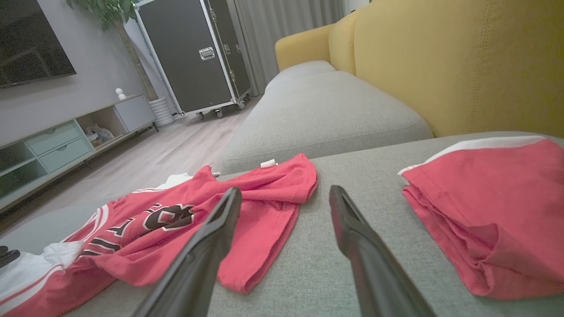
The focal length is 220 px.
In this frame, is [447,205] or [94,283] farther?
[94,283]

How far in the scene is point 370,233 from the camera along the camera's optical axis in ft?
0.255

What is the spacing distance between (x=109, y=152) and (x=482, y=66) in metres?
3.222

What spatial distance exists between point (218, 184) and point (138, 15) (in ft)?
9.160

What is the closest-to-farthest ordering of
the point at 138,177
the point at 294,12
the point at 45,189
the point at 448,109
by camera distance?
1. the point at 448,109
2. the point at 138,177
3. the point at 45,189
4. the point at 294,12

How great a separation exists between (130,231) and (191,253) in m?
0.229

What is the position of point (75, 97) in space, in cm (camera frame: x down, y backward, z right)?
(-80.3, -214.6, -212.8)

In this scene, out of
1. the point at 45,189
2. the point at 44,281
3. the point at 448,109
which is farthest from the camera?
the point at 45,189

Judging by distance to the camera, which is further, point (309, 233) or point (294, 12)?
point (294, 12)

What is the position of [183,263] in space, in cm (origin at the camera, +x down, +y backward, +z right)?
(2.8, -6.7, -3.1)

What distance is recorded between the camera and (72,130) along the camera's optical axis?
1.792 meters

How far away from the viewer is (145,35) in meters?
2.190

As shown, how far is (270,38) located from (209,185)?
11.251 feet

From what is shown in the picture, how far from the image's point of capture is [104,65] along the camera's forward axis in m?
2.531

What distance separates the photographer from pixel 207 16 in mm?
2076

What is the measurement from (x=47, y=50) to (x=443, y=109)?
3035 mm

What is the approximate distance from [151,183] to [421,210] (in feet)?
5.102

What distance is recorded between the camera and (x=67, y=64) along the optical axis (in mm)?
2019

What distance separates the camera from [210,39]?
2.175 metres

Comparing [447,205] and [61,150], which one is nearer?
[447,205]

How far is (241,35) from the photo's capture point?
3.067 meters

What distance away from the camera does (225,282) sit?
0.574 ft

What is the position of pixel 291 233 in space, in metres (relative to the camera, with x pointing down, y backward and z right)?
(0.058, -0.216, 0.009)
